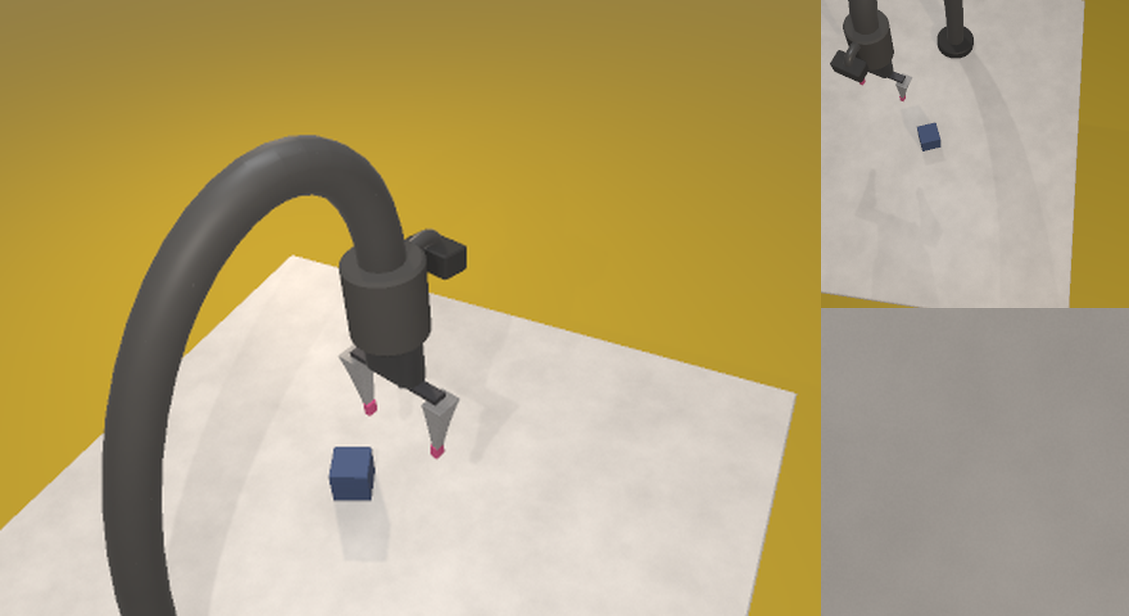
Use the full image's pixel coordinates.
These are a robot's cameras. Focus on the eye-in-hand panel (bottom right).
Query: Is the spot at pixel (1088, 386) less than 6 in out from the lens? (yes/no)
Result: No
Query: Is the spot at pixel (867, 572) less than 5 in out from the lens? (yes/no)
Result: No
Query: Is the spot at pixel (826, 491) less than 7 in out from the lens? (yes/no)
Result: No
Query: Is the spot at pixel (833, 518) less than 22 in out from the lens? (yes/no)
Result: Yes
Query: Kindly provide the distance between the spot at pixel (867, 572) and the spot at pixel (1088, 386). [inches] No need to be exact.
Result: Around 3 in, point to point.
